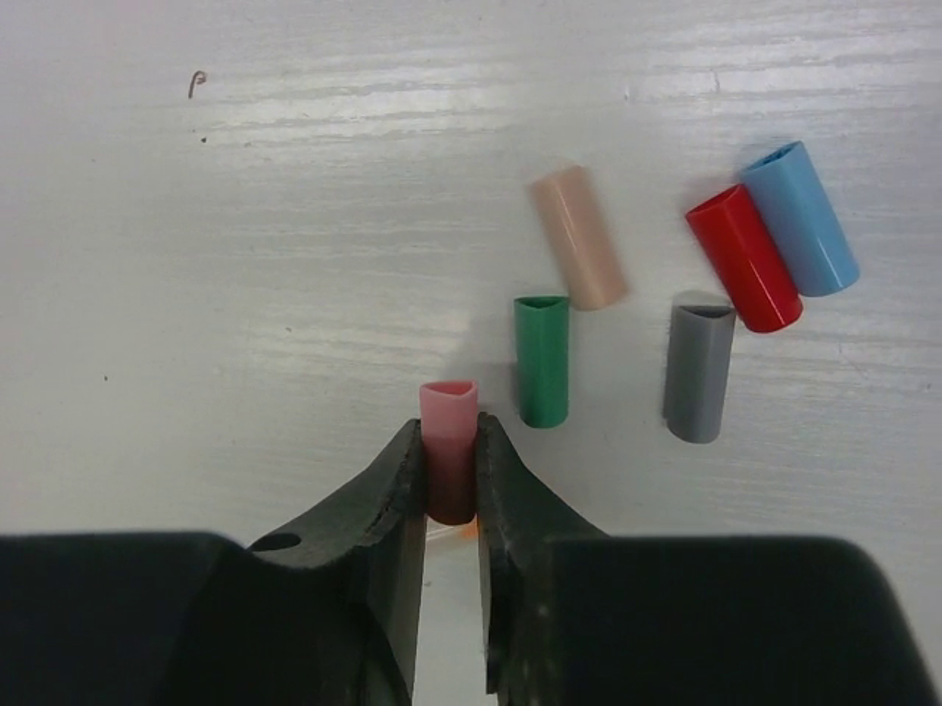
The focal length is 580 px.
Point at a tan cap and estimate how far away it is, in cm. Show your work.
Position in the image: (564, 197)
Opposite edges: (555, 172), (603, 306)
Span in the image = sqrt((603 - 555)**2 + (306 - 172)**2) = 142 px
Real span ~ 3.2 cm
Depth = focal length * real span / span in the image = 580 * 3.2 / 142 = 13.1 cm
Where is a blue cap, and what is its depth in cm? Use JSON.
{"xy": [783, 183], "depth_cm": 11.4}
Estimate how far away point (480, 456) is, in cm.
11.4
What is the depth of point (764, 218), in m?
0.12
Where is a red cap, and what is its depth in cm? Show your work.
Position in the image: (727, 227)
Opposite edges: (712, 197), (784, 326)
Span in the image = sqrt((784 - 712)**2 + (326 - 197)**2) = 148 px
Real span ~ 3.1 cm
Depth = focal length * real span / span in the image = 580 * 3.1 / 148 = 12.1 cm
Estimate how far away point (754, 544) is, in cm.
3.4
